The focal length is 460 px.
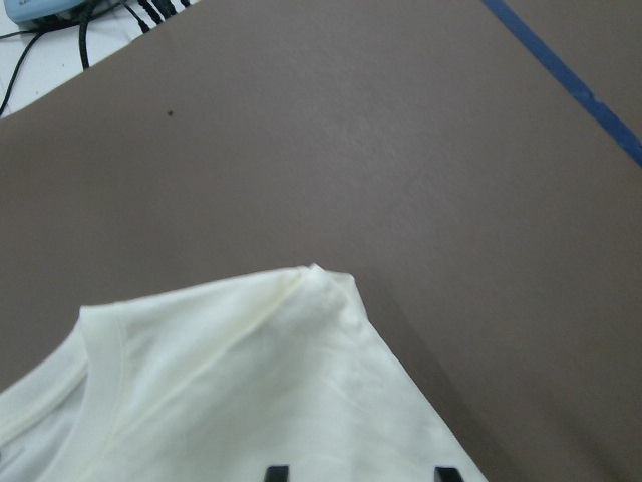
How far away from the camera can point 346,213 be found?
10.49 inches

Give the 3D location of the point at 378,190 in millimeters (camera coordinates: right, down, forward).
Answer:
(32, -28, 267)

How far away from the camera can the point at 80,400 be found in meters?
0.262

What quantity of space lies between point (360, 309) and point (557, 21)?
0.689ft

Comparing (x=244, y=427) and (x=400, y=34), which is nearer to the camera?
(x=244, y=427)

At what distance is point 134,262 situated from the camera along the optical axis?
0.284m

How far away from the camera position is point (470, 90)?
275 mm

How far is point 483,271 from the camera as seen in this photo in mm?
240

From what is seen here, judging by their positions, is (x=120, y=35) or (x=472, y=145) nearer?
(x=472, y=145)

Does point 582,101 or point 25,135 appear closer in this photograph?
point 582,101

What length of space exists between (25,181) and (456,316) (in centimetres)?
29.9

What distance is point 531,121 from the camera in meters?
0.261

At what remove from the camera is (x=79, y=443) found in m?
0.254

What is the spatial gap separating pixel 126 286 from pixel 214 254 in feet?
0.189

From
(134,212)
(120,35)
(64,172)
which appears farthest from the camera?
(120,35)

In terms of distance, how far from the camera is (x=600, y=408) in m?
0.210

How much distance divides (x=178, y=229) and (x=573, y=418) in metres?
0.234

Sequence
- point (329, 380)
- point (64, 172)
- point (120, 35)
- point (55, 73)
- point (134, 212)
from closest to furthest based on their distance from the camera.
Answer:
point (329, 380) → point (134, 212) → point (64, 172) → point (120, 35) → point (55, 73)

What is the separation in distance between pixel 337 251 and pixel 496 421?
0.115m

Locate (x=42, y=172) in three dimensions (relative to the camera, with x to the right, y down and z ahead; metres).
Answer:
(-0.195, -0.047, 0.322)

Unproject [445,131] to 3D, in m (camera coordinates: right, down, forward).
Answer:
(0.072, -0.063, 0.270)

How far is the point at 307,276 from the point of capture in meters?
0.256

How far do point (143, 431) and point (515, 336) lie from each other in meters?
0.199
